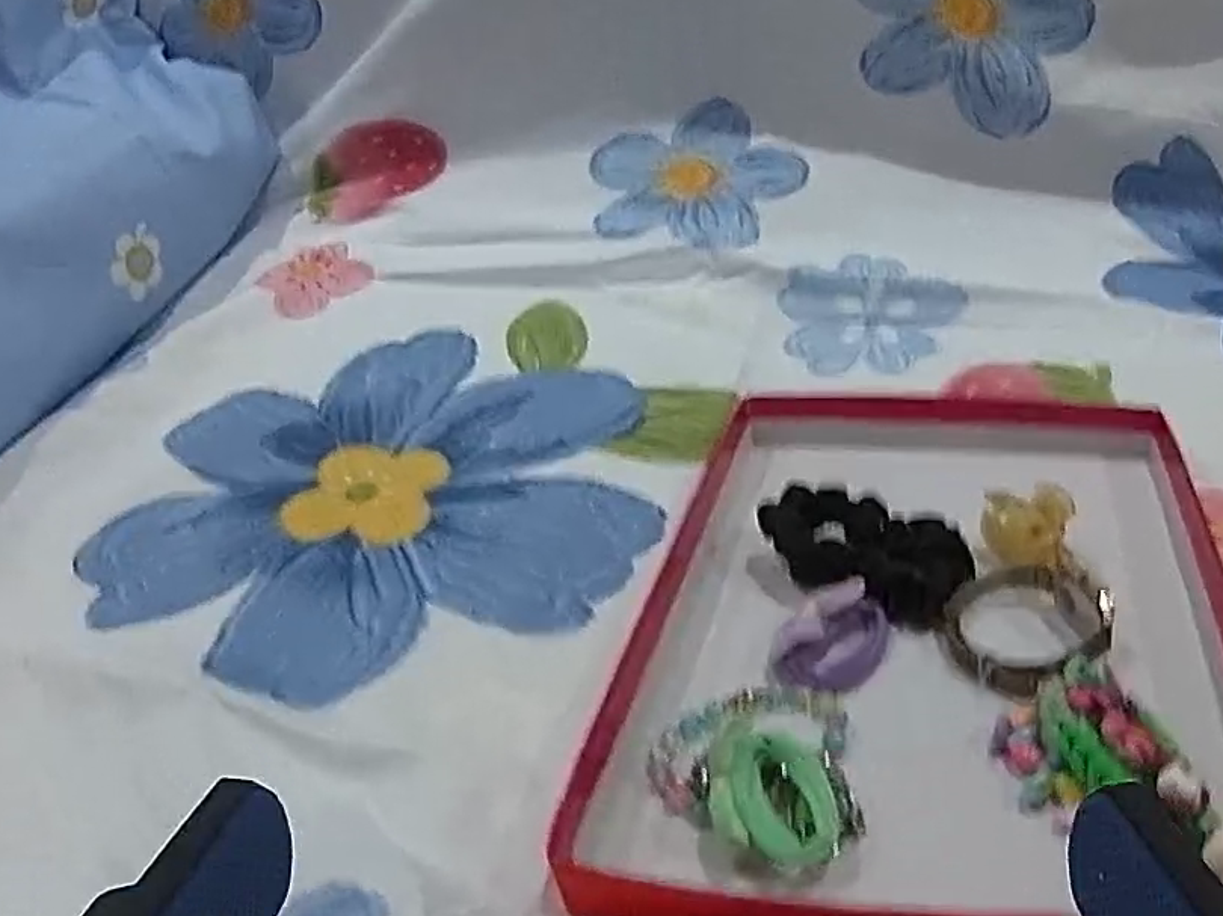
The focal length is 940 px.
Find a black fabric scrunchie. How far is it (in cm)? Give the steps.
Location: (828, 534)
Opposite edges: (759, 517), (960, 586)
Size in the image = √((960 - 759)² + (586 - 517)²) = 213 px
Physical size ≈ 8.4 cm
Depth = focal length · physical size / size in the image = 940 · 8.4 / 213 = 37.1 cm
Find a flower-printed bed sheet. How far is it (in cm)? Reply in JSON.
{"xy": [677, 71], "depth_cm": 59.2}
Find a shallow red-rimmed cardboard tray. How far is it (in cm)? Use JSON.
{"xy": [962, 461], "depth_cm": 43.4}
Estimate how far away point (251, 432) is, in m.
0.47
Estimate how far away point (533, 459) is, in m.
0.44
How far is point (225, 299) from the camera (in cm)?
56.6
